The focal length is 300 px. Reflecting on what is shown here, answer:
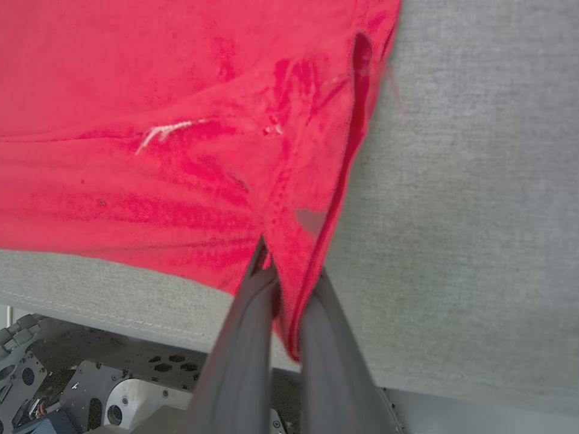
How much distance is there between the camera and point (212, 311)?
15.8 centimetres

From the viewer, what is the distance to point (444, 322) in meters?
0.127

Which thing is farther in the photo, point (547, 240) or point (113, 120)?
point (113, 120)

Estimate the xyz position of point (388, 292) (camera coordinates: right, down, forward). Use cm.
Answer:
(4.3, 3.3, 13.1)

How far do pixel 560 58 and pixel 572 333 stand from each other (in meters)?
0.111

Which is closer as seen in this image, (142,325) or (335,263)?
(335,263)

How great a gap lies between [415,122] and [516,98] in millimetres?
40

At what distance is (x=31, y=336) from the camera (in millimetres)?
430

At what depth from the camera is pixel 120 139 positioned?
0.464 ft

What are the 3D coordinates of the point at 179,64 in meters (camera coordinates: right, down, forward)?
(-0.053, -0.073, 0.140)

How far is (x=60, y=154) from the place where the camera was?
14.6 centimetres

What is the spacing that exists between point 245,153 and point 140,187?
0.181 ft

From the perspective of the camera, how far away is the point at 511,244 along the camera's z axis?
12.1cm

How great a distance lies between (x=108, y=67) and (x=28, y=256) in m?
0.135

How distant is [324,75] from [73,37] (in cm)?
13.9

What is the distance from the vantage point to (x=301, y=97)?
0.125 meters

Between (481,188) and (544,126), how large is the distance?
0.034 metres

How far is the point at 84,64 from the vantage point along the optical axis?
0.494ft

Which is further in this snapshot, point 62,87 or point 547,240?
point 62,87

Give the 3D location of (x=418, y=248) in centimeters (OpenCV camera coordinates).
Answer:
(5.5, 1.3, 12.7)

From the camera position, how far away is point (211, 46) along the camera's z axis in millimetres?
137
